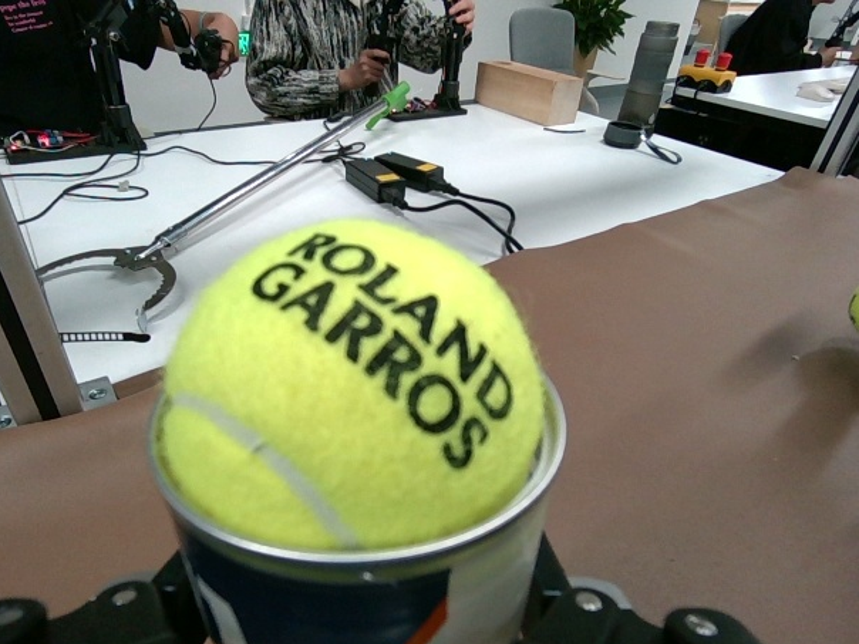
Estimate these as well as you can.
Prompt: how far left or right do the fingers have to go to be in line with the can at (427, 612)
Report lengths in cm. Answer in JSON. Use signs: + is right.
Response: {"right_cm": 1.3}

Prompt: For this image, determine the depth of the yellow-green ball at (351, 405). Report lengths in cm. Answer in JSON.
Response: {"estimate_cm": 7.6}

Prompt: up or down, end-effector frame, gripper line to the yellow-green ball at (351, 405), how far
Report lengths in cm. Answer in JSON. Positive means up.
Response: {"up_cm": 6.2}

